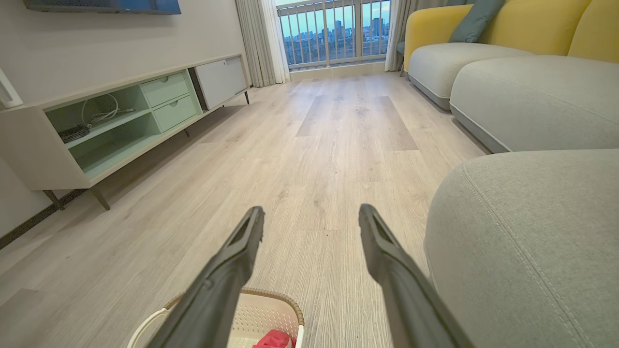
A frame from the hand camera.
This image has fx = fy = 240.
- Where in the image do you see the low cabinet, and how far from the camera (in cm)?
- 111,126, 121 cm
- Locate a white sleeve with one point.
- No white sleeve in this image.
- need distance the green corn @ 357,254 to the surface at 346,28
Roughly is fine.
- Not in view.
